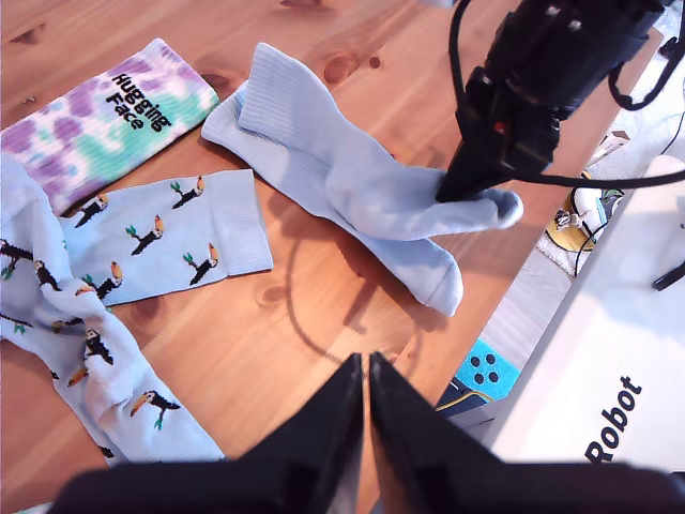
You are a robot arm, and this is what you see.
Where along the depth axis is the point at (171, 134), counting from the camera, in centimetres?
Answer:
35 cm
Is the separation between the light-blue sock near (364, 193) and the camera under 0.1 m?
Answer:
no
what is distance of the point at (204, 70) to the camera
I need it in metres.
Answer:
0.39 m
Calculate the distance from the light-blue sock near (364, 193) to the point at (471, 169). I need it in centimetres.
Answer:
8 cm
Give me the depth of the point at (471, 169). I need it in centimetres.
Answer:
30 cm
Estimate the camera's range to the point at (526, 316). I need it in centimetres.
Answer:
136 cm
